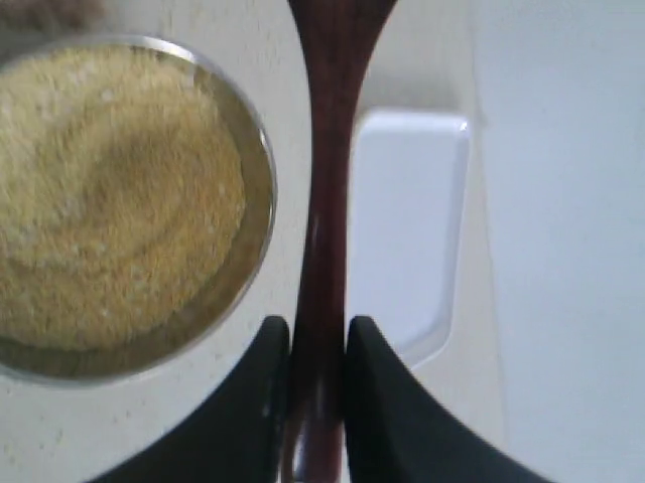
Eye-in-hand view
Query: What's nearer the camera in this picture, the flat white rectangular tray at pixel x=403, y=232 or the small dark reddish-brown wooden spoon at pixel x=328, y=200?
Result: The small dark reddish-brown wooden spoon.
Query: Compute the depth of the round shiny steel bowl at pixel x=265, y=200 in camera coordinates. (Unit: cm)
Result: Approximately 23.3 centimeters.
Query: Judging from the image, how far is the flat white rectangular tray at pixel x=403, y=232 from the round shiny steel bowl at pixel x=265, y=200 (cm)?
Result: Approximately 23.1 centimeters.
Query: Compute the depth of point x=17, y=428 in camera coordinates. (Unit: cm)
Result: Approximately 22.6 centimeters.
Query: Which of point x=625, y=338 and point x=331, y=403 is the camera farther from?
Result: Point x=625, y=338.
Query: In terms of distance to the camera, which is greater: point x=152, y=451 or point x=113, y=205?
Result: Point x=113, y=205.
